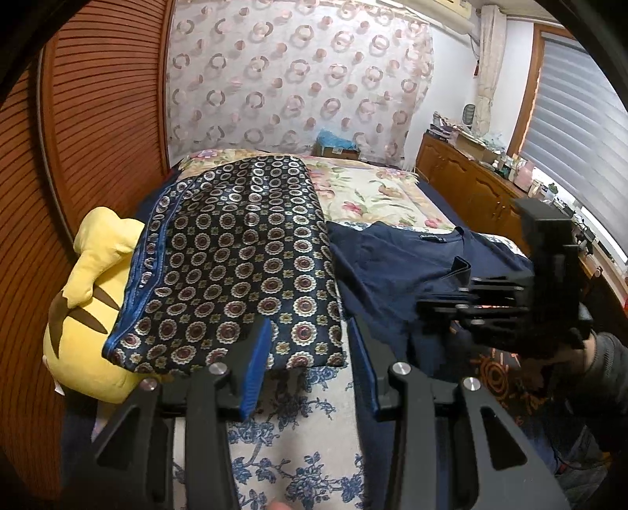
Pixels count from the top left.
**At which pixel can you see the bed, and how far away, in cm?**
298,424, 16 centimeters

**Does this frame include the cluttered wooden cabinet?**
Yes

